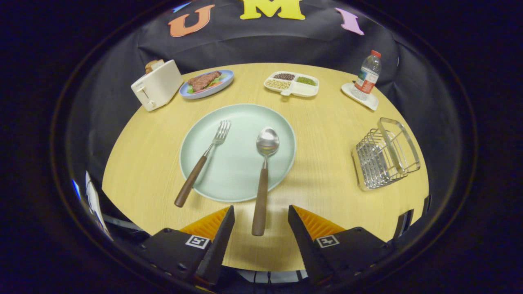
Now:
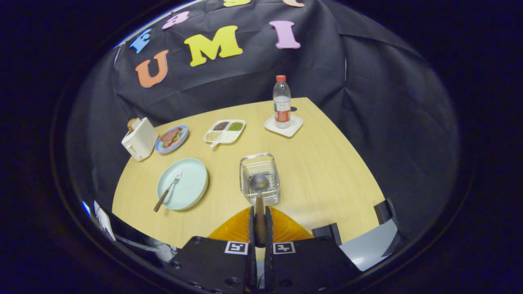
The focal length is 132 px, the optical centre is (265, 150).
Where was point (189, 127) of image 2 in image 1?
[234, 72]
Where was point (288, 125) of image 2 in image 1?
[365, 98]
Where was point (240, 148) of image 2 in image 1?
[321, 106]
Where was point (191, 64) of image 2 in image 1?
[241, 17]
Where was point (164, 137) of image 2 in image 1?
[194, 80]
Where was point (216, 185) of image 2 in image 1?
[304, 153]
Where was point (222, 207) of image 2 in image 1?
[321, 189]
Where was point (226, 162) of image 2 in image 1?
[311, 120]
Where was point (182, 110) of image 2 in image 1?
[218, 61]
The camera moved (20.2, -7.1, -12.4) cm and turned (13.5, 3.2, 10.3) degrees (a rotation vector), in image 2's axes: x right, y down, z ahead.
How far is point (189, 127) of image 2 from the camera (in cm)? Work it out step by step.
In image 1: (234, 72)
Lens distortion: too large to triangulate
Depth ~ 64.2 cm
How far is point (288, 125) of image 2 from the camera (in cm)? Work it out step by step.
In image 1: (365, 98)
Lens distortion: too large to triangulate
Depth ~ 49.3 cm
